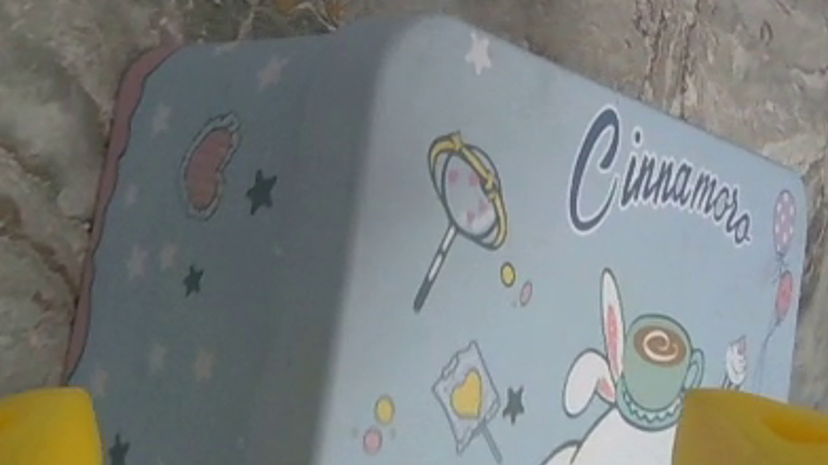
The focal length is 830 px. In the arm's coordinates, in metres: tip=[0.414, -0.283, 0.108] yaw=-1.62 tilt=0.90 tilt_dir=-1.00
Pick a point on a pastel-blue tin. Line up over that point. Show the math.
Pastel-blue tin: at (385, 250)
Spot straight below the gripper: (272, 397)
Gap right in the image: about 0.013 m
Gap up in the image: about 0.019 m
Image right, in the arm's axes = (cos(yaw), sin(yaw)) = (cos(-1.62), sin(-1.62)) = (-0.049, -0.999)
Image up, in the arm's axes = (-sin(yaw), cos(yaw)) = (0.999, -0.049)
Move = gap right * image right + gap up * image up = 0.013 * (-0.049, -0.999) + 0.019 * (0.999, -0.049) = (0.018, -0.014) m
Target = tip + move = (0.414, -0.283) + (0.018, -0.014) = (0.432, -0.297) m
Length of the move = sqrt(0.018^2 + (-0.014)^2) = 0.023 m
Lined up to begin with (within 0.02 m)? 0.023 >= 0.02, so no
